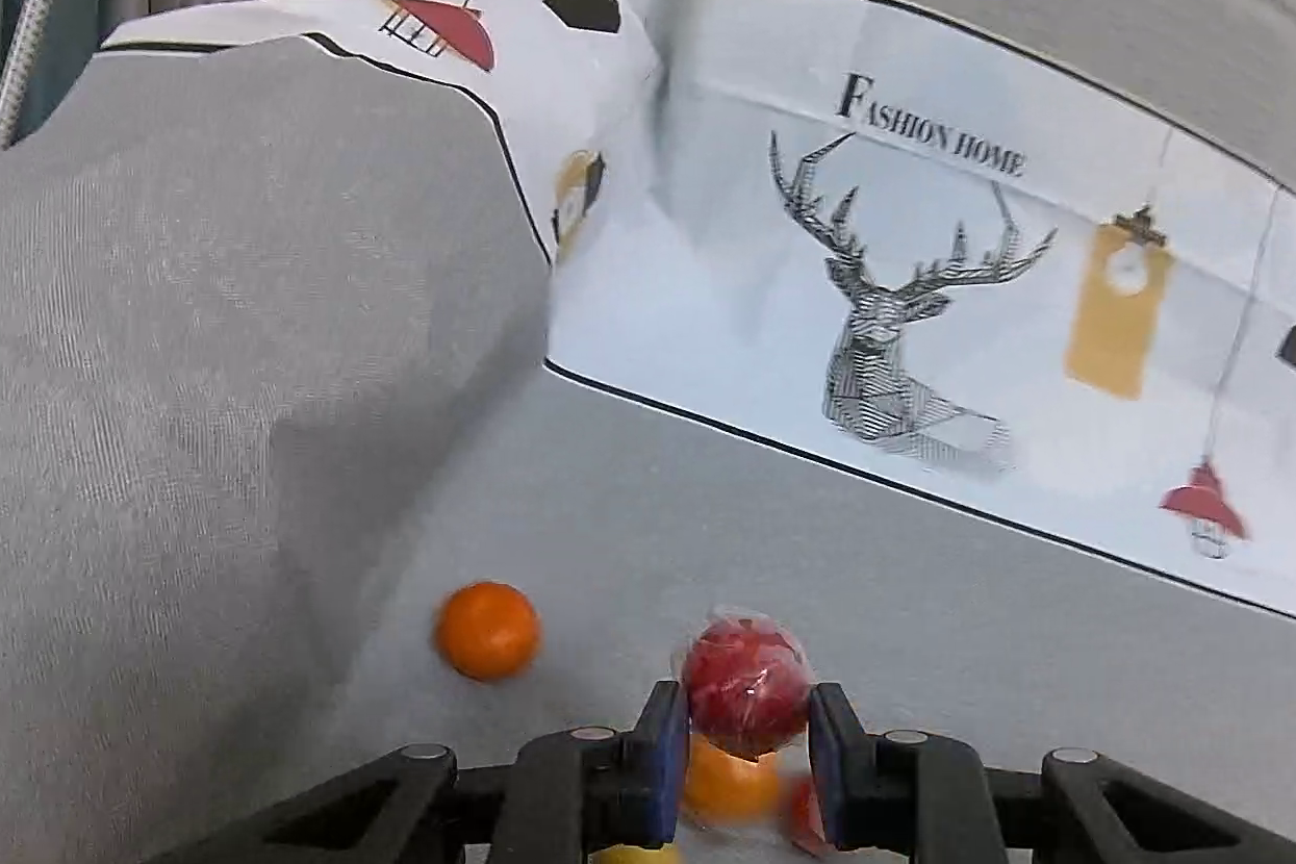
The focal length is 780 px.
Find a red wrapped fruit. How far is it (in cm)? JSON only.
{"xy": [745, 690], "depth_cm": 14.3}
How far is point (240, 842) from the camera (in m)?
0.064
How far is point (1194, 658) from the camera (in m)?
0.391
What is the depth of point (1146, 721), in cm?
35.1
